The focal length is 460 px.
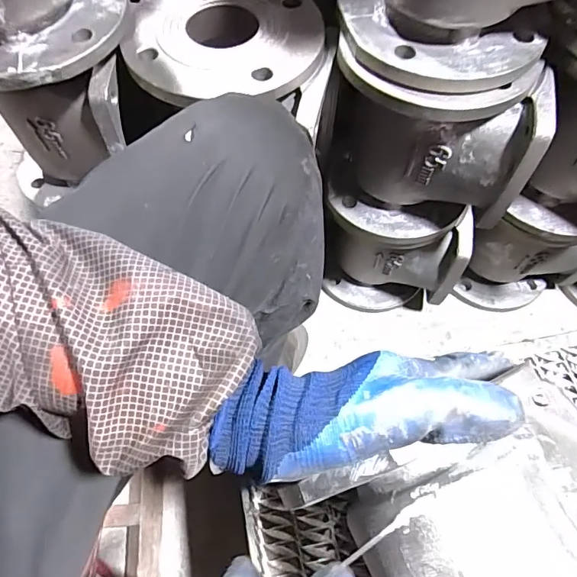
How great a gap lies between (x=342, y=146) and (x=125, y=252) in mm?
401

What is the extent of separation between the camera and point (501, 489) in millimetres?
248

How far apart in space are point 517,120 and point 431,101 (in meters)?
0.10

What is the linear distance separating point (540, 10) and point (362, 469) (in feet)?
1.26

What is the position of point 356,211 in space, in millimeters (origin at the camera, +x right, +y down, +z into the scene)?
(80, -91, 539)

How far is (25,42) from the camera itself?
0.37 m

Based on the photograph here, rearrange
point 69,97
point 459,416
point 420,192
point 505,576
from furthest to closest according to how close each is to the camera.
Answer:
point 420,192 → point 69,97 → point 505,576 → point 459,416

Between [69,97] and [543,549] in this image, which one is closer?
[543,549]

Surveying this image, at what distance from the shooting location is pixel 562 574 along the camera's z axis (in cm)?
23.7

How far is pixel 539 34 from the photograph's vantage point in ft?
1.24

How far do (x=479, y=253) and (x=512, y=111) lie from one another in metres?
0.28

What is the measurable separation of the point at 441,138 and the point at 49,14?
1.131ft

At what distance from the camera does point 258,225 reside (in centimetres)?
28.6

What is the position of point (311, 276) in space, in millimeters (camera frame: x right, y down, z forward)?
(16, -8, 320)

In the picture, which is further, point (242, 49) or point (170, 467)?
point (170, 467)

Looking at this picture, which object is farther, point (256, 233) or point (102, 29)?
point (102, 29)

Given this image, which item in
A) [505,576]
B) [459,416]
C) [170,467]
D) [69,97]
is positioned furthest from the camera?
[170,467]

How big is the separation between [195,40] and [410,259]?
1.200ft

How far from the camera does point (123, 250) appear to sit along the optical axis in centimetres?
24.6

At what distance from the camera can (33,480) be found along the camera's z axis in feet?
0.88

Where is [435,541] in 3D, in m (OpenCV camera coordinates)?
(0.076, 0.132, 0.240)

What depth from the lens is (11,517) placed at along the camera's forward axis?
261 millimetres

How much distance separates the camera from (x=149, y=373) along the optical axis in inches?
8.89
